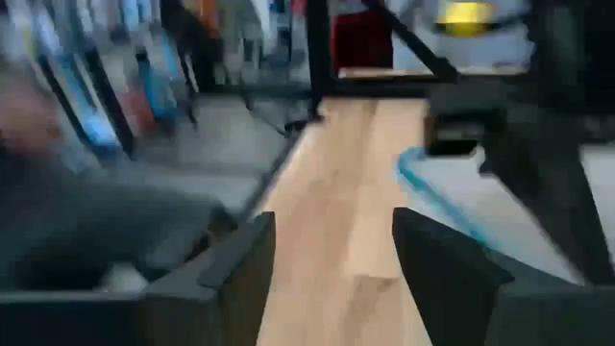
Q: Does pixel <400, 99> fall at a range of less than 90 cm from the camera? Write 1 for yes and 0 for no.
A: 1
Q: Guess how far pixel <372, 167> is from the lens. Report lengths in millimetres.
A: 346 mm
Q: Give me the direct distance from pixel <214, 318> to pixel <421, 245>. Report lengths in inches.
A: 2.2 in
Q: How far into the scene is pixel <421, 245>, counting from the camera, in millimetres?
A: 85 mm
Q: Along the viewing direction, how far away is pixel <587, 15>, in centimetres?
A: 15.4 cm
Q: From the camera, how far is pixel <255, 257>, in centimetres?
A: 7.6 cm
